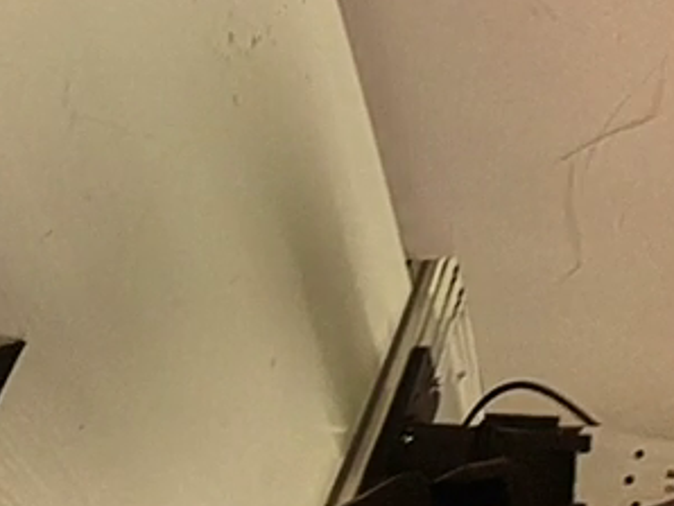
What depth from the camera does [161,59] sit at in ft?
1.11

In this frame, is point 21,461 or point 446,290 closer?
point 21,461

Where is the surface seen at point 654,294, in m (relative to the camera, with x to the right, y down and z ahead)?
(0.279, 0.038, 0.639)

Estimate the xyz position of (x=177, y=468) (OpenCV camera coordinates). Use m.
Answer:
(-0.073, 0.102, 0.348)

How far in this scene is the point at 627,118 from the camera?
0.55 metres

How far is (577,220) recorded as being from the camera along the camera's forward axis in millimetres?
617

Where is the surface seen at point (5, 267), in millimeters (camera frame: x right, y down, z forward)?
(-115, 6, 251)

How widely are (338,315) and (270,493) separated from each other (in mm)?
139

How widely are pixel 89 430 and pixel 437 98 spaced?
0.39 metres

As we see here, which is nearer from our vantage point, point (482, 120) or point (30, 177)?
point (30, 177)

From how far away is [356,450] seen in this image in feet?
1.80

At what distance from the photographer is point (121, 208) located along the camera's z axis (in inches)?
12.29

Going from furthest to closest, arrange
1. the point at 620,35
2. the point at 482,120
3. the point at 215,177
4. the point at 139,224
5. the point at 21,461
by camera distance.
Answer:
1. the point at 482,120
2. the point at 620,35
3. the point at 215,177
4. the point at 139,224
5. the point at 21,461

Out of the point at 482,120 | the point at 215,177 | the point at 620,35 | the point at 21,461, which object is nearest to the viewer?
the point at 21,461

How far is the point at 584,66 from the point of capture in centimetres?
53.7

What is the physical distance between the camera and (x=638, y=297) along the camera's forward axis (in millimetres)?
645

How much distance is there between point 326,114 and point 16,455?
0.32m

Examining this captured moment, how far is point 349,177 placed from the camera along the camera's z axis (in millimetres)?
541

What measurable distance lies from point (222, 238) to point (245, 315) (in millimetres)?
46

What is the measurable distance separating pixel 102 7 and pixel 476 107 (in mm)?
348

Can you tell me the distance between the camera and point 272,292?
0.43 metres

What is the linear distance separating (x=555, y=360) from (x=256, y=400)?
1.278 feet
